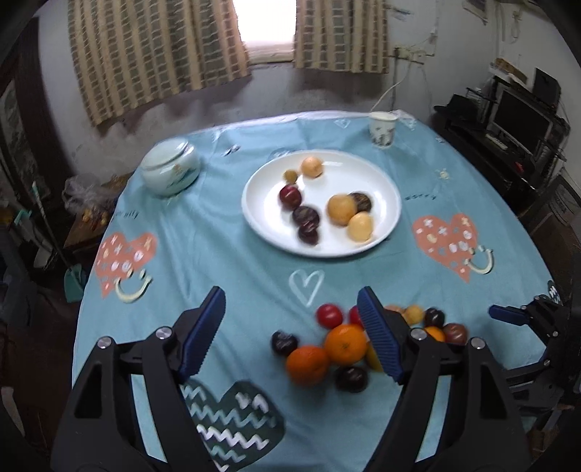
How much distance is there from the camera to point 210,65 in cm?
70.7

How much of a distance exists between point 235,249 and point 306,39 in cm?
91.2

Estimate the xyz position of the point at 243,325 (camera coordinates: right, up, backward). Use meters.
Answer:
(-0.057, -0.115, -0.247)

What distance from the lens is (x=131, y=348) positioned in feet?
0.21

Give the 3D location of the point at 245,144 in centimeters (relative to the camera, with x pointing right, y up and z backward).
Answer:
(-11.1, 21.3, -51.7)

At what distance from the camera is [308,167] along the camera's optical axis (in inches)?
15.89

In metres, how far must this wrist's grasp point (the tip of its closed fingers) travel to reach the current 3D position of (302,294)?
0.15

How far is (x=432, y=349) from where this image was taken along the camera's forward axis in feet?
0.20

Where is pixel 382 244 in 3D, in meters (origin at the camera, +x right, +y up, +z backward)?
(0.136, -0.022, -0.313)

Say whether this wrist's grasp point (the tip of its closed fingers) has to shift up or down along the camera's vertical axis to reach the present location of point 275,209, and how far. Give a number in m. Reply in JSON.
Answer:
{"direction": "up", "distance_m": 0.069}

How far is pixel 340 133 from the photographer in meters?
0.54

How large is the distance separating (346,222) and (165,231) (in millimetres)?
298

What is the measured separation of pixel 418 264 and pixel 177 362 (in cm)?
32.0

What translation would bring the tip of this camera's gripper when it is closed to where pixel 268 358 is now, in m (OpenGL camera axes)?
(-0.025, -0.109, -0.090)

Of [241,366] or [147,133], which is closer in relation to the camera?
[241,366]

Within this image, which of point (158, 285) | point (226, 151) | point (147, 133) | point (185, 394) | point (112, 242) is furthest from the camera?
point (147, 133)

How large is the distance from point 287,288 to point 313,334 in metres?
0.07

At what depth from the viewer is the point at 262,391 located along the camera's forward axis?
0.19m

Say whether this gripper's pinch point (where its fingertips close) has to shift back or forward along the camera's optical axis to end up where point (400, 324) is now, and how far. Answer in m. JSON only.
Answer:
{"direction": "back", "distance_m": 0.050}

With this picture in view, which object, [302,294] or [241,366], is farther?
[302,294]

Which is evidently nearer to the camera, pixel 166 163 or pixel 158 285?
pixel 158 285

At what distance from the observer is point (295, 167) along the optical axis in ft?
1.39

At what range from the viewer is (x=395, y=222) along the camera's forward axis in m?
0.30

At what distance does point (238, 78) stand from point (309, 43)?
1.212 ft

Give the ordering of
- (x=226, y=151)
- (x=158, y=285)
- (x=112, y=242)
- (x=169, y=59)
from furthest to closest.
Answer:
1. (x=169, y=59)
2. (x=226, y=151)
3. (x=112, y=242)
4. (x=158, y=285)

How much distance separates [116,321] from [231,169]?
0.37 metres

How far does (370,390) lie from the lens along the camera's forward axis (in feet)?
0.62
